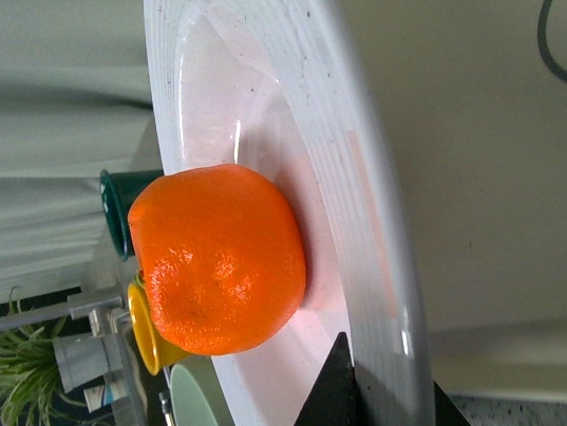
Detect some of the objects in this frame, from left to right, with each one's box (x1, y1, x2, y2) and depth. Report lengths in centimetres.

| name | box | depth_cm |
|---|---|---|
| dark green cup | [100, 170, 164, 260] | 31.6 |
| orange tangerine | [129, 164, 306, 355] | 13.2 |

